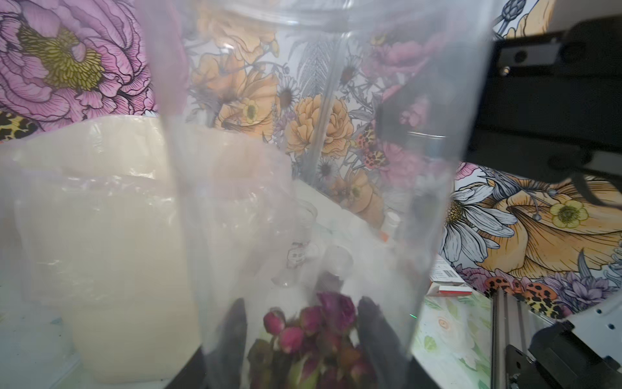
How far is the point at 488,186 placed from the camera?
2.004 ft

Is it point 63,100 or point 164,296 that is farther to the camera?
point 63,100

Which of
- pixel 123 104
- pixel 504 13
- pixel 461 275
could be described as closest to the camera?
pixel 123 104

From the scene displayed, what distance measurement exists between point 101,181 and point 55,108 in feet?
1.303

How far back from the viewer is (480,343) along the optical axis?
456mm

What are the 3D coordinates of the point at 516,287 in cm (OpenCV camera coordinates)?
(58.9, 25.7, 60.5)

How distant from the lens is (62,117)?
1.285 ft

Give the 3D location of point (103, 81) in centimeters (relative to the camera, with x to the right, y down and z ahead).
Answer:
(-37.9, -18.8, 41.1)

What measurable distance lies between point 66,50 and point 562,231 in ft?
3.569

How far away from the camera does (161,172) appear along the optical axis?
335 millimetres

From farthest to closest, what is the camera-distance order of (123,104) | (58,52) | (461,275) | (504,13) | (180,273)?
(461,275), (504,13), (123,104), (58,52), (180,273)

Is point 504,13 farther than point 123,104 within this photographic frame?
Yes

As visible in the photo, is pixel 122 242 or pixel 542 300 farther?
pixel 542 300

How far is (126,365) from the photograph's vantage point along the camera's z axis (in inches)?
9.77

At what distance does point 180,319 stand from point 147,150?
226 millimetres

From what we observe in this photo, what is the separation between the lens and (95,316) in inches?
7.88

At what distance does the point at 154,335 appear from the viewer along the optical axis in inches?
8.94

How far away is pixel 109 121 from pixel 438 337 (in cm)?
65.5

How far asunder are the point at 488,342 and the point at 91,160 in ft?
2.447

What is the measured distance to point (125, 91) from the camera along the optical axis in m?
0.440

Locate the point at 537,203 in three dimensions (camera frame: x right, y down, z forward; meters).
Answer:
(0.592, 0.037, 0.552)

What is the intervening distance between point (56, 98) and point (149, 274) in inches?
16.73

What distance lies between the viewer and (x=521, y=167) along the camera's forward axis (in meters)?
0.122
